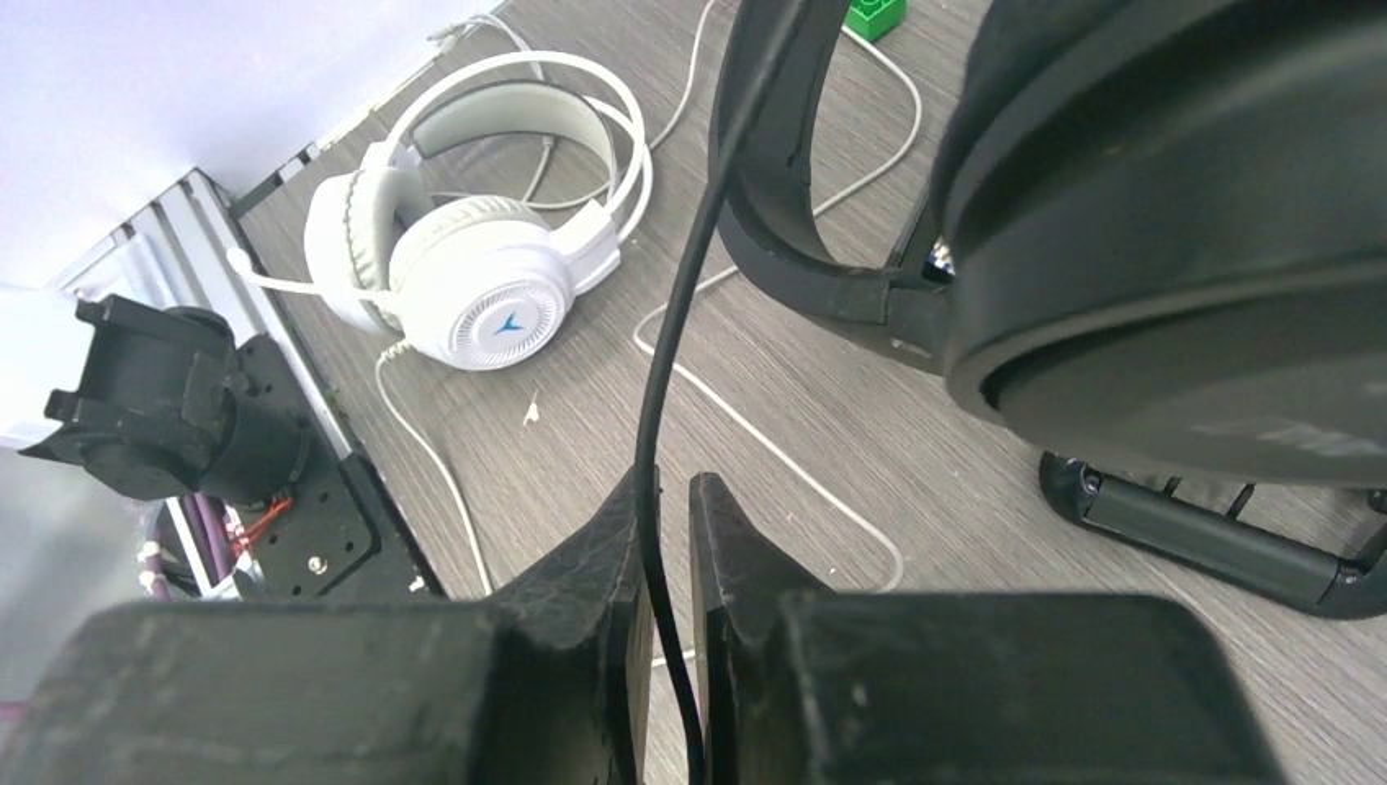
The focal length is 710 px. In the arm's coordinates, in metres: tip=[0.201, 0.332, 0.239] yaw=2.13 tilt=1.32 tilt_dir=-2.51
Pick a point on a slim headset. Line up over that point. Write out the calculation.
Slim headset: pixel (460, 277)
Where the gripper would land: (790, 625)
Offset right in the image: about -0.145 m
Offset up in the image: about 0.162 m
Image right, in the arm's axes = (cos(yaw), sin(yaw)) = (cos(2.13), sin(2.13)) = (-0.531, 0.848)
Image up, in the arm's axes = (-sin(yaw), cos(yaw)) = (-0.848, -0.531)
Move = offset right * image right + offset up * image up = -0.145 * (-0.531, 0.848) + 0.162 * (-0.848, -0.531) = (-0.060, -0.209) m
New position = tip + move = (0.201, 0.332) + (-0.060, -0.209) = (0.141, 0.123) m
Length of the move = sqrt((-0.060)^2 + (-0.209)^2) = 0.217 m
Lined up before moving (within 0.02 m)? 0.217 >= 0.02, so no
